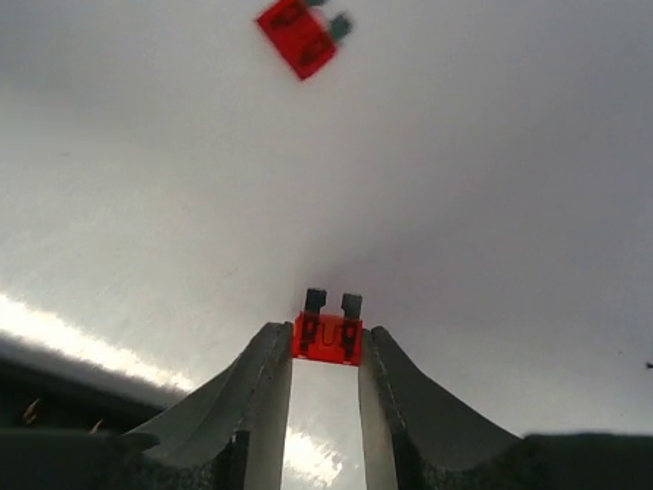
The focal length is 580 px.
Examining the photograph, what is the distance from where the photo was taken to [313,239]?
157 millimetres

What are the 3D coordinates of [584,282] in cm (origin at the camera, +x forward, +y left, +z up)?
(15.7, -7.1, -1.0)

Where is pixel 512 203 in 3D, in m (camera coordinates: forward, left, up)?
(0.153, -0.050, 0.011)

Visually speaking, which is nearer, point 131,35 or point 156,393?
point 131,35

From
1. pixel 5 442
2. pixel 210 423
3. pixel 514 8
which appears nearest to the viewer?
pixel 5 442

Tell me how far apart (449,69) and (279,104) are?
4.4cm

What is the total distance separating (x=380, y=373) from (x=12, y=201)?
0.375 feet

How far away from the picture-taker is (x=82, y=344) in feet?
0.543

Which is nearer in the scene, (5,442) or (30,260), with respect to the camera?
(5,442)

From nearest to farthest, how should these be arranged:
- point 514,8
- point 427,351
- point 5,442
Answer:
point 5,442 → point 514,8 → point 427,351

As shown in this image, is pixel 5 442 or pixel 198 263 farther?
pixel 198 263

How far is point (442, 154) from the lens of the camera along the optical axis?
0.151m

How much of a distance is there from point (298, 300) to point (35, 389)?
0.255 feet

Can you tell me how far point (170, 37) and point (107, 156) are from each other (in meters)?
0.035

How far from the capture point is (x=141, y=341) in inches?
6.48

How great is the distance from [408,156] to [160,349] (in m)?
0.088

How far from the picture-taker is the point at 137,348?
0.165 meters

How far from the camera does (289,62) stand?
0.474 ft

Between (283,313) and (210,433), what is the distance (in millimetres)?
86

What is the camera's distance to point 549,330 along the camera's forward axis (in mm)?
160

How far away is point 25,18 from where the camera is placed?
0.480 feet

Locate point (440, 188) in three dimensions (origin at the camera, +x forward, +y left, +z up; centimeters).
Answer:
(15.3, -3.0, 1.5)

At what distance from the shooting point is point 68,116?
0.151 m
